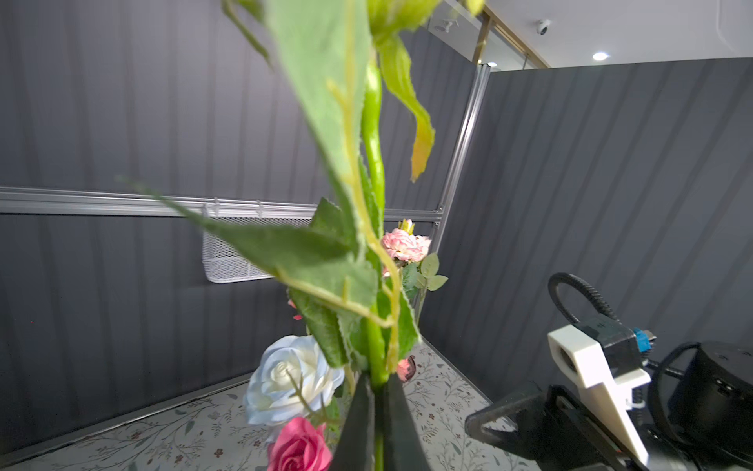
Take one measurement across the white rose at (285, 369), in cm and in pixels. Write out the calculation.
Actual size ≈ 6.8 cm
Endpoints: (275, 342), (302, 414)
Apparent size = sqrt((302 - 275)^2 + (414 - 342)^2) = 77 px
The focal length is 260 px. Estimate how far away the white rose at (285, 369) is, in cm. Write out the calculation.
Depth = focal length * actual size / apparent size = 260 * 6.8 / 77 = 23.0 cm
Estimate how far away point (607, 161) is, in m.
0.643
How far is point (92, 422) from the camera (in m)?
0.570
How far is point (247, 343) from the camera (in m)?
0.733
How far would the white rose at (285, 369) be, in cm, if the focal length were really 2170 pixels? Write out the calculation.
Depth = focal length * actual size / apparent size = 2170 * 6.8 / 77 = 191.6 cm
